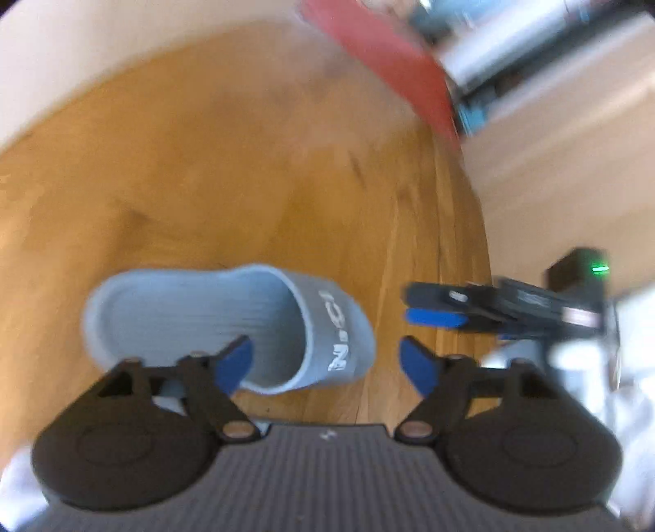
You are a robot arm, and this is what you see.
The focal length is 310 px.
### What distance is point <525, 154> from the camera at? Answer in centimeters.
About 72.7cm.

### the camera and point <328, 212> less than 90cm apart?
Yes

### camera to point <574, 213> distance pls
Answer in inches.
About 21.9in from the camera.

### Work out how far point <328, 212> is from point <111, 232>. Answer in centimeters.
About 27.5cm, straight-line.

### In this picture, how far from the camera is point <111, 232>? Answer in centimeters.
It's roughly 22.5cm from the lens.

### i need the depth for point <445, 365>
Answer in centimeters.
Around 10.0cm.

